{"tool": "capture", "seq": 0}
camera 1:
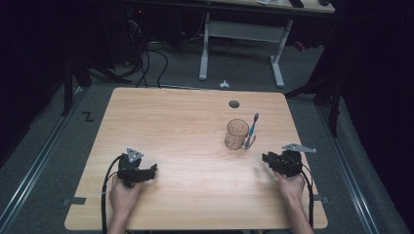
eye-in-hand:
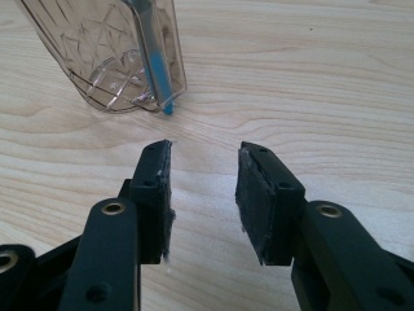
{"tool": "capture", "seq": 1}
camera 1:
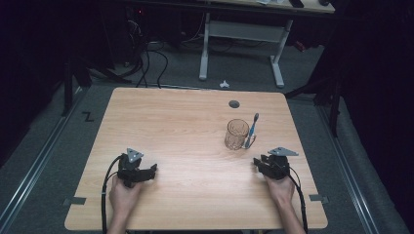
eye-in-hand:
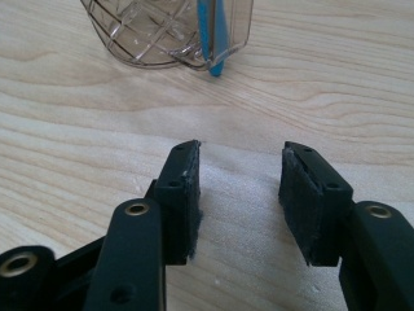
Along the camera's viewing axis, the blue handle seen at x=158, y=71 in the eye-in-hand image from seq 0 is 5.5 inches out.
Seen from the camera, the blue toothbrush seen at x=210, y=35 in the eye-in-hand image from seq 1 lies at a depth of 4.4 inches.
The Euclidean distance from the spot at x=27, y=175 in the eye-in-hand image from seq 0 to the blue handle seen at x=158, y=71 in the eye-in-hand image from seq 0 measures 4.4 inches.
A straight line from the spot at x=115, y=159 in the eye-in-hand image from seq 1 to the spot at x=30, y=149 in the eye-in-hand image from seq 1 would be 1.7 inches long.
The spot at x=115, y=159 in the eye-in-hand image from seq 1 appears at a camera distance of 4.9 inches.
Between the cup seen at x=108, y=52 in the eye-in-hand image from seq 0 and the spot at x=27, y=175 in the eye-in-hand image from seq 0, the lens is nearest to the cup seen at x=108, y=52 in the eye-in-hand image from seq 0.
